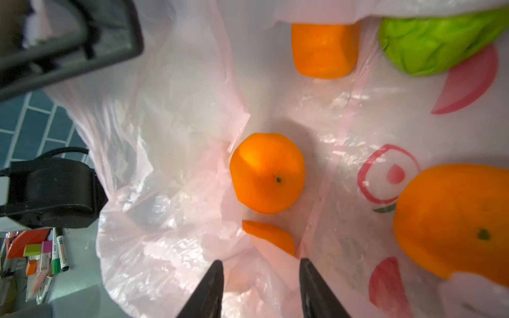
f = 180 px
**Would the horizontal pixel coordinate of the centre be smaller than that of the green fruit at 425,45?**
Yes

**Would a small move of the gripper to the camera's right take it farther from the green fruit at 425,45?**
No

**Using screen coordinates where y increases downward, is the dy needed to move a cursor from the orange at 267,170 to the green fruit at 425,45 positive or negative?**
Negative

